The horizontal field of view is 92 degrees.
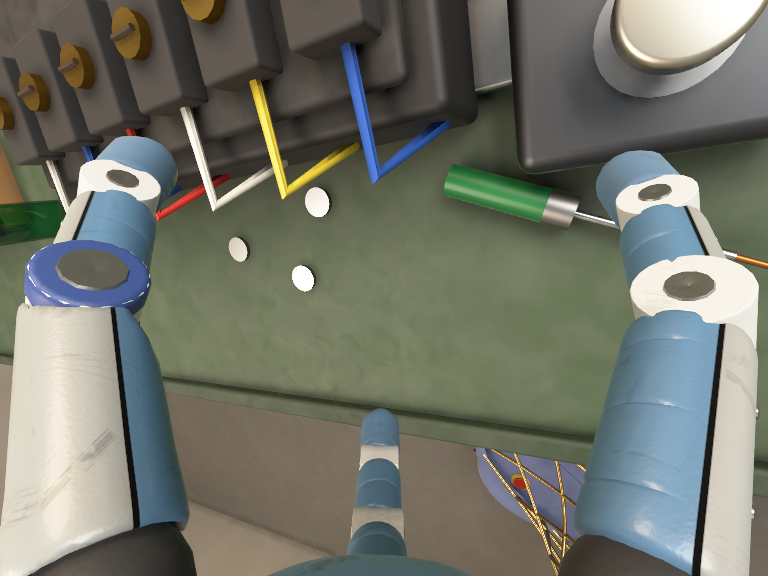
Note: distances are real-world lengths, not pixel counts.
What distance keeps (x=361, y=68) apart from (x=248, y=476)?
2.29 meters

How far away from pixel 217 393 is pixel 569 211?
51.3cm

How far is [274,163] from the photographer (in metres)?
0.26

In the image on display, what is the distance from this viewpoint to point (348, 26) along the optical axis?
0.19 meters

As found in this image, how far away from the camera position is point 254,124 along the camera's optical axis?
0.27m

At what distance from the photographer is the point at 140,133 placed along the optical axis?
32.3cm

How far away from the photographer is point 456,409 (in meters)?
0.39

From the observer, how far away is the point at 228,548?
2046mm

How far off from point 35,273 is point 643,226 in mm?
118

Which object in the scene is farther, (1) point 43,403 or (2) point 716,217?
(2) point 716,217

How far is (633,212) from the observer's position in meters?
0.09

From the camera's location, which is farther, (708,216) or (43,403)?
(708,216)

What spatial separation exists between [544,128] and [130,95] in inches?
12.53

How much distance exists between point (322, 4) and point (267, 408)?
455mm

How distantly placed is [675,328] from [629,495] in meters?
0.03

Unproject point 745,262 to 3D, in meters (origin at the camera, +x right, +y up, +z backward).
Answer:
(0.234, 0.016, -0.238)

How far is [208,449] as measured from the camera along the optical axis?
214.1 centimetres

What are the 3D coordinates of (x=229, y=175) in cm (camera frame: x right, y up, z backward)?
(-15.7, 11.4, -37.5)

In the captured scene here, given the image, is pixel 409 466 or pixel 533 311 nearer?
pixel 533 311

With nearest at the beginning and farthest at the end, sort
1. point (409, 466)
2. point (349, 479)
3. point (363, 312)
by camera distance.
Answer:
1. point (363, 312)
2. point (409, 466)
3. point (349, 479)

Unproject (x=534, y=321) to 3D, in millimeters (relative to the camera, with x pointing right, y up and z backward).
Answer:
(132, -29, -323)

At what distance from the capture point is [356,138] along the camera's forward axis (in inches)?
10.55

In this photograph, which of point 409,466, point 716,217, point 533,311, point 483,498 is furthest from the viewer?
point 409,466
